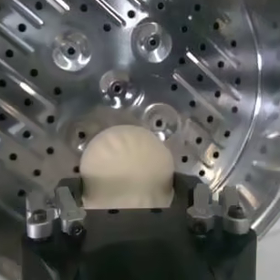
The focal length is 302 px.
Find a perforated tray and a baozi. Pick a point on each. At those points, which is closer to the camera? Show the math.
Perforated tray: pixel (46, 99), depth ≈ 25.6 cm
Baozi: pixel (126, 167), depth ≈ 22.5 cm
Compare the depths: 22.5 < 25.6
Closer: baozi
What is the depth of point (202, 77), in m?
0.287
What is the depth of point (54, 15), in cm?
24.8
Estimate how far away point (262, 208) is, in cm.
23.0
